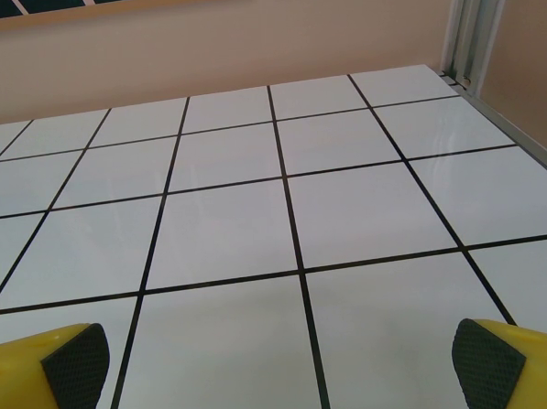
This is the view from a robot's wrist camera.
the spot at [352, 29] observed depth: 43.5 centimetres
the spot at [193, 149] to the spot at [446, 66] straight line: 34.2 centimetres
the spot at [193, 149] camera range: 35.0 centimetres
the spot at [134, 40] camera distance: 42.2 centimetres
camera-to-spot at [446, 66] distance: 46.1 centimetres
the spot at [281, 390] to the spot at [501, 272] straight line: 14.1 centimetres
camera depth of the spot at [220, 188]: 29.7 centimetres
